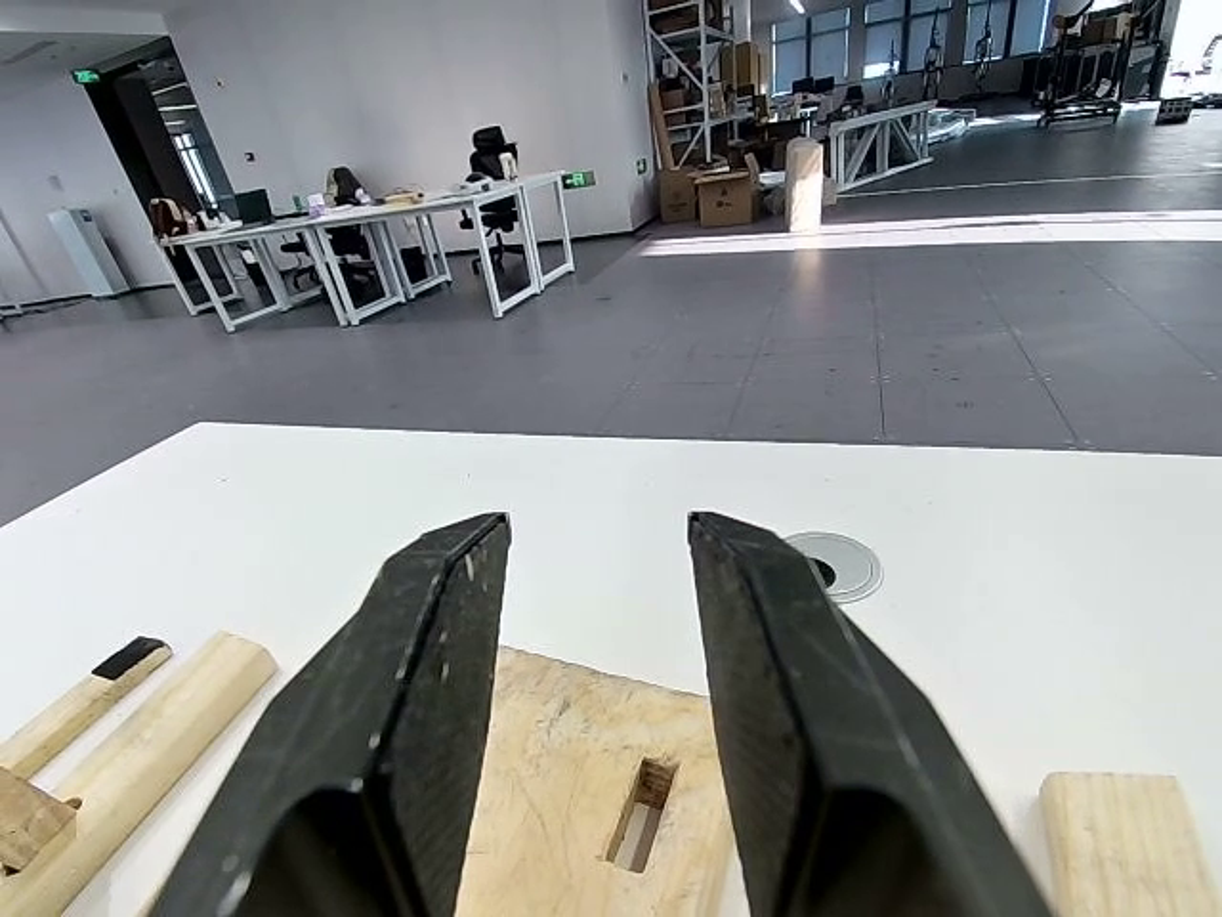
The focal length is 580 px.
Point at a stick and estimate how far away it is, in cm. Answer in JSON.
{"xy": [134, 768], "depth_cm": 24.2}
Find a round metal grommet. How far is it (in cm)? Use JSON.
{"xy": [846, 564], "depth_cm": 30.3}
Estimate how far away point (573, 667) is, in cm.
24.2
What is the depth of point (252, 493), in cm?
49.2
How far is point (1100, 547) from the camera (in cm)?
28.5
